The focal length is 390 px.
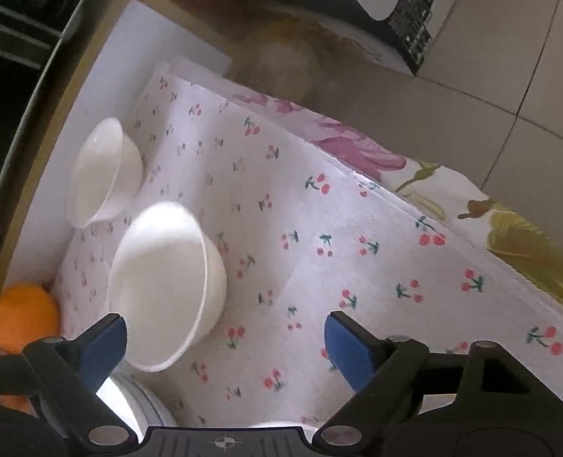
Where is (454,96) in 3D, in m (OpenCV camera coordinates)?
(0.260, -0.190, 0.523)

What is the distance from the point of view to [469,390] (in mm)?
67

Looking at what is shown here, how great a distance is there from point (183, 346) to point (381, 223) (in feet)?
0.44

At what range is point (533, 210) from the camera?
430mm

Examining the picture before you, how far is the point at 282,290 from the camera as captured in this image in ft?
0.79

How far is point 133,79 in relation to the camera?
0.43 metres

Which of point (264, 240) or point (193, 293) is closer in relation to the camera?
point (264, 240)

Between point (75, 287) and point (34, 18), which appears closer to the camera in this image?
point (34, 18)

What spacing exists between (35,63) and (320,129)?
0.933 ft

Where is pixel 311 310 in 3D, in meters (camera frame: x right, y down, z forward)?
(0.017, 0.047, 0.224)

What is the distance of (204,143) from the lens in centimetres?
32.1

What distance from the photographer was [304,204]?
9.59 inches

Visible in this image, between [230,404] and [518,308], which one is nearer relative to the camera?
[518,308]

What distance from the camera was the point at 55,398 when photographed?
5.8 cm

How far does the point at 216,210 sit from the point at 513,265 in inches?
8.24

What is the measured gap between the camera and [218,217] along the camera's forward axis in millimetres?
294

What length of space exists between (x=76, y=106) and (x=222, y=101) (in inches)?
8.18

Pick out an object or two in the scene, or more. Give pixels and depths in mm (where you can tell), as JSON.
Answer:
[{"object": "small bowl", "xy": [102, 179]}, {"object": "orange", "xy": [22, 313], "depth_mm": 383}, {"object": "larger bowl", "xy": [166, 287], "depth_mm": 292}]
